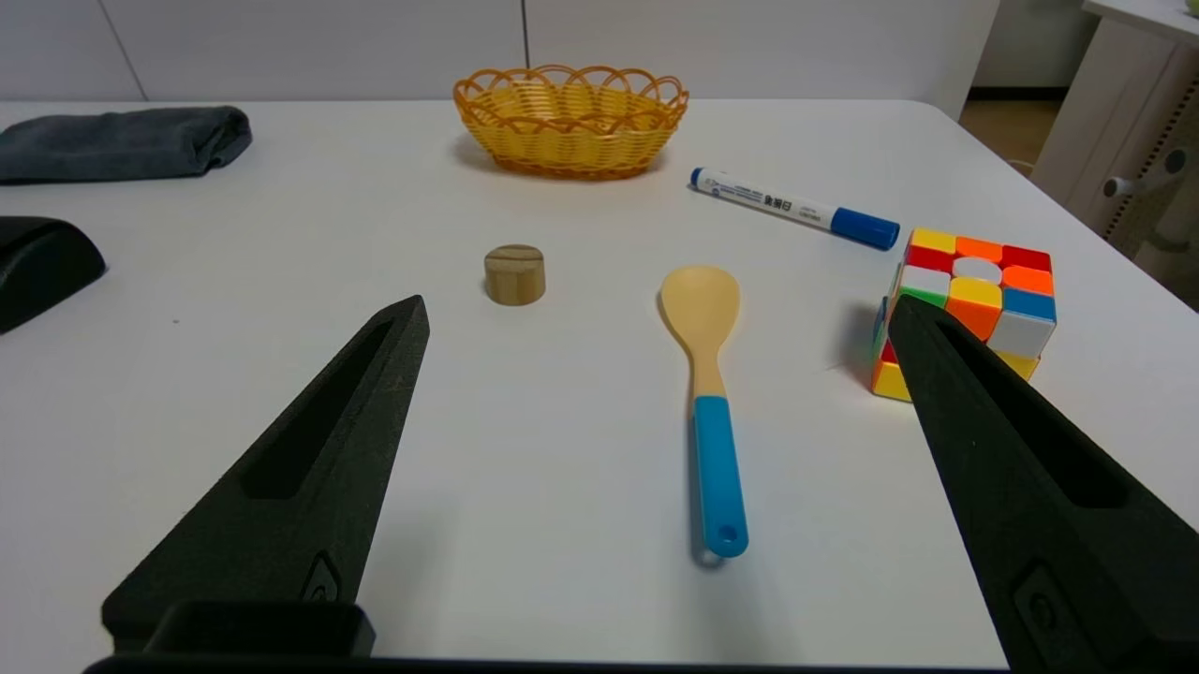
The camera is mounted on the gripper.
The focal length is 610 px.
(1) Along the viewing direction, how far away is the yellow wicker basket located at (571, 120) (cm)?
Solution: 48.1 cm.
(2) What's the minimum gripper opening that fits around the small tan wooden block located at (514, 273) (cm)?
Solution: 3.2 cm.
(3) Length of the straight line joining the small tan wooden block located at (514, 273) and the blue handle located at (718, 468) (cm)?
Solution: 15.4 cm.
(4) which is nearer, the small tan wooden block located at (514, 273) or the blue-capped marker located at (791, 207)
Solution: The small tan wooden block.
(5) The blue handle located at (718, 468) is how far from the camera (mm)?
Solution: 223 mm.
